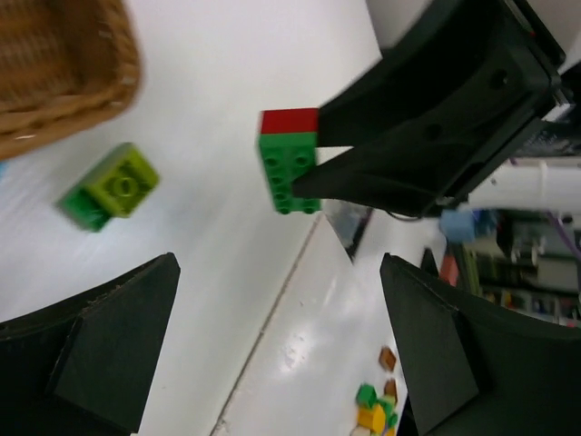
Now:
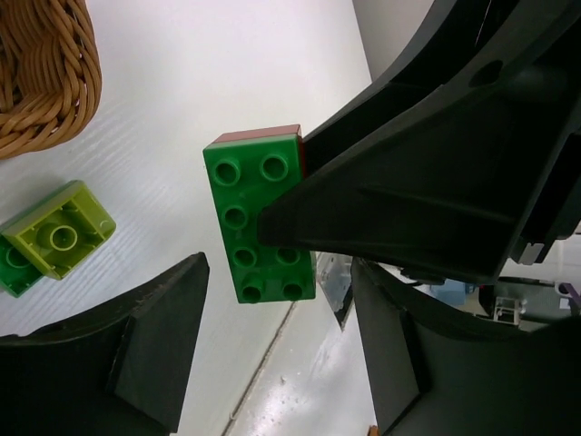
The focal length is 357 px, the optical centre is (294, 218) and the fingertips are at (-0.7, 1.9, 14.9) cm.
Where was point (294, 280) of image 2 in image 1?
[310, 206]
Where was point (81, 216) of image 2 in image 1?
[136, 170]
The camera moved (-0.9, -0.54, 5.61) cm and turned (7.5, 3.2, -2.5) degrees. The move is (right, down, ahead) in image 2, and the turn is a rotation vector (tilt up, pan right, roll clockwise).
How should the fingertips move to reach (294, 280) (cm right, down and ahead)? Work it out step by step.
Same point in image 1: (310, 206)
Lens distortion: small
Without the rotation = (310, 206) rotated by (-7.5, -3.2, 2.5) degrees = (290, 253)
Disparity in y = 253 - 280 = -27 px
Pixels from centre = 253 - 218 = 35 px
Depth = (focal length * move down - pixels from centre * move ahead) / disparity = (357 * (-0.54) - 35 * 5.61) / (-27) = (-192.78 - 196.35) / (-27) = -389.13 / (-27) = 14.4 cm
Right of the camera = (x - centre x) * depth / focal length = (294 - 294) * 14.4 / 357 = 0.0 cm
Down from the camera = (y - centre y) * depth / focal length = (280 - 218) * 14.4 / 357 = 2.5 cm
From the fingertips = (right, down, depth) - fingertips = (0.0, 2.5, 14.4) - (-0.7, 1.9, 14.9) = (0.7, 0.6, -0.5) cm
Between the fingers? yes
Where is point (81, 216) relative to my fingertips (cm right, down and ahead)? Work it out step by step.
Same point in image 1: (136, 170)
Lens distortion: small
Without the rotation = (136, 170) rotated by (-7.5, -3.2, 2.5) degrees = (115, 209)
Disparity in x = 115 - 81 = 34 px
Pixels from centre = 115 - 294 = -179 px
Depth = (focal length * move right - pixels from centre * move ahead) / disparity = (357 * (-0.9) - (-179) * 5.61) / 34 = (-321.3 - (-1004.19)) / 34 = 682.89 / 34 = 20.1 cm
Right of the camera ≈ -12.2 cm
Down from the camera ≈ -0.1 cm
From the fingertips = (right, down, depth) - fingertips = (-12.2, -0.1, 20.1) - (-0.7, 1.9, 14.9) = (-11.5, -2.0, 5.2) cm
Between the fingers? no
